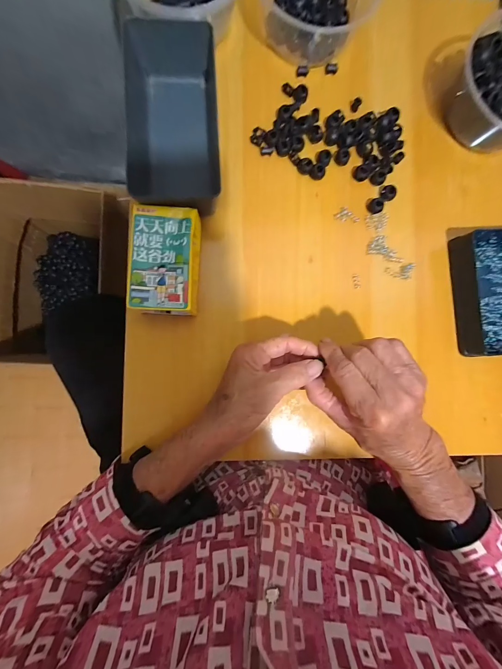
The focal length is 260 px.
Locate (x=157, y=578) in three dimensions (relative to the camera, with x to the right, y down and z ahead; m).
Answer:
(-0.072, 0.187, 0.202)

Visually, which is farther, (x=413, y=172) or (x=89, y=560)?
(x=413, y=172)

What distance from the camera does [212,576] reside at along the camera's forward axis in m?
0.20

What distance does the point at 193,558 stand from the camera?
208mm

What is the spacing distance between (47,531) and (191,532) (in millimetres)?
126

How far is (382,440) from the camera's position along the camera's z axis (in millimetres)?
218

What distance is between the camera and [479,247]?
330 millimetres

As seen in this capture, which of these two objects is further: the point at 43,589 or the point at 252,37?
the point at 252,37

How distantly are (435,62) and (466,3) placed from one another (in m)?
0.09

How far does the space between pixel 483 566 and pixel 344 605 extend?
0.499 ft

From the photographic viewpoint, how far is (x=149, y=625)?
181 millimetres

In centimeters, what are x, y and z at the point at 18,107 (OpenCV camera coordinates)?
(-47.8, -46.7, 54.2)

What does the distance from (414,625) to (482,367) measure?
0.28 m

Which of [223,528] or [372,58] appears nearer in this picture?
[223,528]

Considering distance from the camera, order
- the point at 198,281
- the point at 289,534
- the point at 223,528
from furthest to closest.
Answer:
the point at 198,281, the point at 223,528, the point at 289,534

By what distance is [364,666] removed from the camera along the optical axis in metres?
0.16

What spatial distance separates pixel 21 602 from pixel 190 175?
0.44 m

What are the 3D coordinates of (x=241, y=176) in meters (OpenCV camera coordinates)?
(-0.011, -0.190, 0.317)

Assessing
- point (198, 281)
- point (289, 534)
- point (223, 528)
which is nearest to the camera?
point (289, 534)

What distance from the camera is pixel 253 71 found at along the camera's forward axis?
323 millimetres

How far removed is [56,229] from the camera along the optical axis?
2.467ft

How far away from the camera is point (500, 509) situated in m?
0.60

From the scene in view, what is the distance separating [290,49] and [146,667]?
1.929 feet
